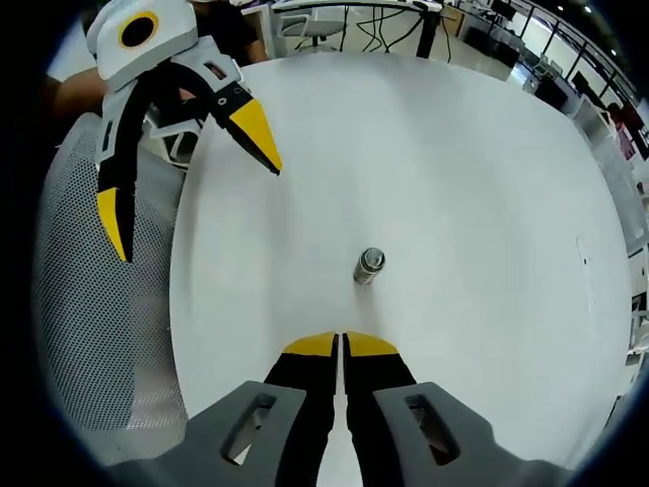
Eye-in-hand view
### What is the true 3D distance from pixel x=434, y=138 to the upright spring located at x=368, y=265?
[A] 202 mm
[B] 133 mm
[A] 202 mm

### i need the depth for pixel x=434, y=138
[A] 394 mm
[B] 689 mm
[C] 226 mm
[C] 226 mm

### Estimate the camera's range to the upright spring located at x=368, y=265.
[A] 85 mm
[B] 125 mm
[B] 125 mm

